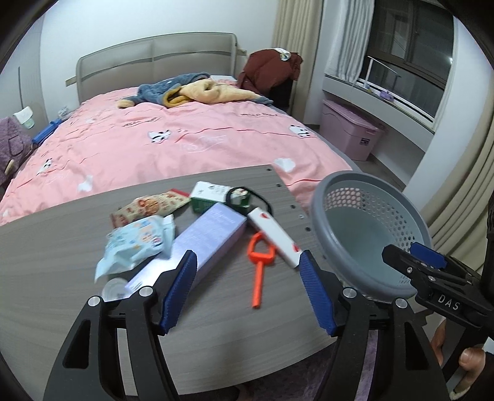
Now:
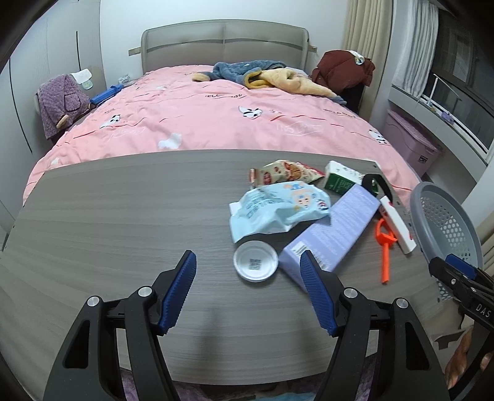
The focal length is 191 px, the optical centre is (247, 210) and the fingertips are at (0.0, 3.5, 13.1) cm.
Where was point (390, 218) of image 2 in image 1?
[264, 231]
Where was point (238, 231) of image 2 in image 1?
[97, 273]
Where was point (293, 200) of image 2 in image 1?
[139, 238]
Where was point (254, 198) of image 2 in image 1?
[109, 242]
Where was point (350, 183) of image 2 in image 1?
[211, 204]
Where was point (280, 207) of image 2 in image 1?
[120, 249]
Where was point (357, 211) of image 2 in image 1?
[207, 237]
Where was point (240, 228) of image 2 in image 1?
[99, 270]
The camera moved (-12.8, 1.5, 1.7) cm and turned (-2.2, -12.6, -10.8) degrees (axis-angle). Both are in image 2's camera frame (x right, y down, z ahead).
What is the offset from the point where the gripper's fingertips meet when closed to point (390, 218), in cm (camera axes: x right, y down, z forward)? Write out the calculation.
In image 1: (264, 231)
Lens distortion: too large to triangulate
Depth by eye ≈ 20.3 cm
Right of the camera ≈ 19.2 cm
Down from the camera ≈ 1.0 cm
From the fingertips = (right, down, depth) − fingertips = (19.2, 1.0, 20.3) − (0.0, 3.5, 13.1) = (19.2, -2.5, 7.2) cm
Between the fingers? no
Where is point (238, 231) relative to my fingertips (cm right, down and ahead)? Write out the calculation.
In image 1: (97, 273)
Lens distortion: too large to triangulate
Depth by eye ≈ 17.1 cm
Right of the camera = (x − centre x) × depth / focal length = (238 − 247) × 17.1 / 191 = -0.8 cm
Down from the camera = (y − centre y) × depth / focal length = (231 − 210) × 17.1 / 191 = 1.9 cm
From the fingertips = (right, down, depth) − fingertips = (-0.8, 1.9, 17.1) − (0.0, 3.5, 13.1) = (-0.8, -1.6, 4.0) cm
Between the fingers? no
